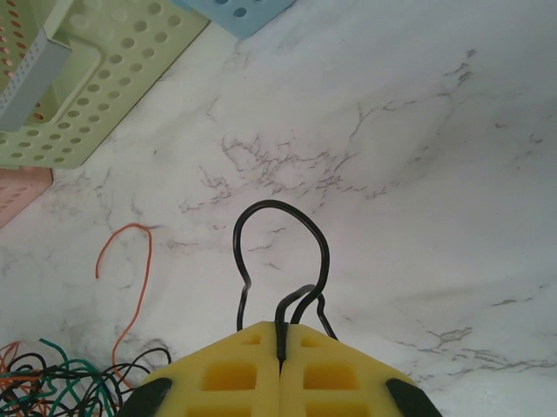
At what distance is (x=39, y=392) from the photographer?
0.29m

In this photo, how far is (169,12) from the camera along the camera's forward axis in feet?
0.69

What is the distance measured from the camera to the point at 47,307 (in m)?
0.34

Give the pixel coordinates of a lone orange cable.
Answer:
[148, 263]

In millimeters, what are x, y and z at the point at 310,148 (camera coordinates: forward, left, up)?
(192, -18, 35)

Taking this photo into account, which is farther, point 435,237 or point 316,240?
point 316,240

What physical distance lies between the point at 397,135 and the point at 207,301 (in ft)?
0.51

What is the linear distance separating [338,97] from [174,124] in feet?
0.42

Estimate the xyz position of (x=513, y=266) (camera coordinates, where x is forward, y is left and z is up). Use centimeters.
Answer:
(14.1, -9.7, -2.3)

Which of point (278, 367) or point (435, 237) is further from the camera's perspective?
point (435, 237)

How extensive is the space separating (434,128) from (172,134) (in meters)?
0.18

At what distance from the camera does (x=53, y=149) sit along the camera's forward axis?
275 millimetres

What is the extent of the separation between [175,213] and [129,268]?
6.8cm

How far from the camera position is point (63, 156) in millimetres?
290

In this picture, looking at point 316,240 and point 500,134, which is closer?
point 500,134

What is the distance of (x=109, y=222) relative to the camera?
11.38 inches

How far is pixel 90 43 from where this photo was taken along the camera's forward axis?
20.1 cm

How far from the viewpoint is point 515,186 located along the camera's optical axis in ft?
0.46
